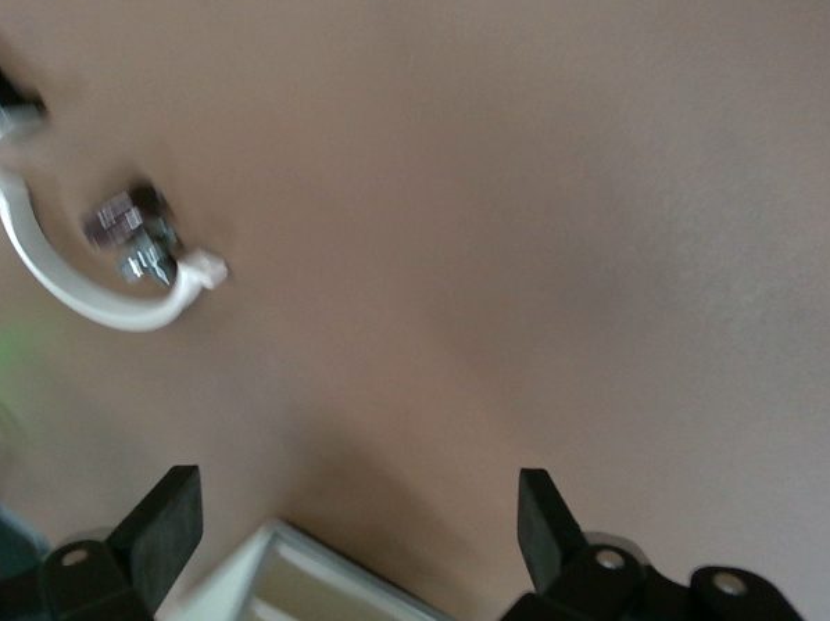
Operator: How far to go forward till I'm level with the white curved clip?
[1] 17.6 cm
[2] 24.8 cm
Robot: 2
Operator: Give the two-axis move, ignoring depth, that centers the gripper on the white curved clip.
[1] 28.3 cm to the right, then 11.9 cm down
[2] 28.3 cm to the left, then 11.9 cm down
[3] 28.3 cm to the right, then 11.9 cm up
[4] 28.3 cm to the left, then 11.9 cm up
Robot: 4
